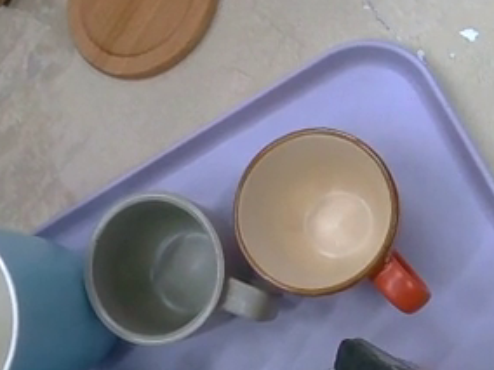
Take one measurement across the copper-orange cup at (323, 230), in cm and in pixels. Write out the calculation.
Actual span ≈ 6.1 cm
Edges: (245, 255), (398, 208)
Span in pixels = √((398 − 245)² + (255 − 208)²) = 160 px
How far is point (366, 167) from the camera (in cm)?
26.2
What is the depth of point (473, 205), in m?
0.29
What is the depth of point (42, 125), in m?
0.39
